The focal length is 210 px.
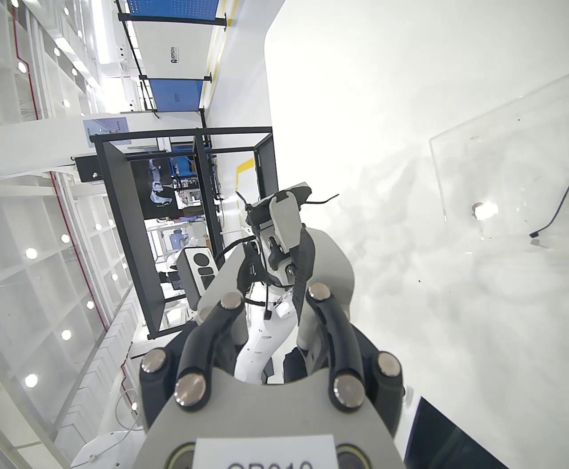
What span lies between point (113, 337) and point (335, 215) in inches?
208.67

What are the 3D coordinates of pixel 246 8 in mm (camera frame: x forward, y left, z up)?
(1754, 305, 2054)

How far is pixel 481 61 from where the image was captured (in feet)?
0.478

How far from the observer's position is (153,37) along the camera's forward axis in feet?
7.205

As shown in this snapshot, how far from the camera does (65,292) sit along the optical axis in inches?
140.32

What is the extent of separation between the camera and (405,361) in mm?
286

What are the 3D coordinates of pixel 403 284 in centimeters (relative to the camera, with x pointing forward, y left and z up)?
(26.5, -15.5, -6.2)

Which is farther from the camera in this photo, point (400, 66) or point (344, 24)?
point (344, 24)

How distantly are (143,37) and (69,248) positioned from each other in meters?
3.878

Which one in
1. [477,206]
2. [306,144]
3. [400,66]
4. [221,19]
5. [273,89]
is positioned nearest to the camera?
[477,206]

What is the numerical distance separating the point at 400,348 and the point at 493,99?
11.72 inches

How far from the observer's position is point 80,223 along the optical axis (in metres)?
3.840

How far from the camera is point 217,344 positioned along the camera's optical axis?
0.071 m

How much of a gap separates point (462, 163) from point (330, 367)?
0.213 meters

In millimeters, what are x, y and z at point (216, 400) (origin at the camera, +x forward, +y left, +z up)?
(56, 17, -44)

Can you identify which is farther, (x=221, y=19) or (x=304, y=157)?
(x=221, y=19)

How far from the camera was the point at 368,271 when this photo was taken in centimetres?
32.0

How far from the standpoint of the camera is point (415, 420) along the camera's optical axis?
22.72 inches

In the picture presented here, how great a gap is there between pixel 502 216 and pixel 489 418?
201 mm

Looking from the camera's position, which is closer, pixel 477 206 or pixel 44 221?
pixel 477 206

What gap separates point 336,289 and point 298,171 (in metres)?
0.396

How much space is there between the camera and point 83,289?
13.258ft

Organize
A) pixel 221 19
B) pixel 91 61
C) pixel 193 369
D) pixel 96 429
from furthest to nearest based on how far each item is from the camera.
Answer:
pixel 91 61
pixel 96 429
pixel 221 19
pixel 193 369
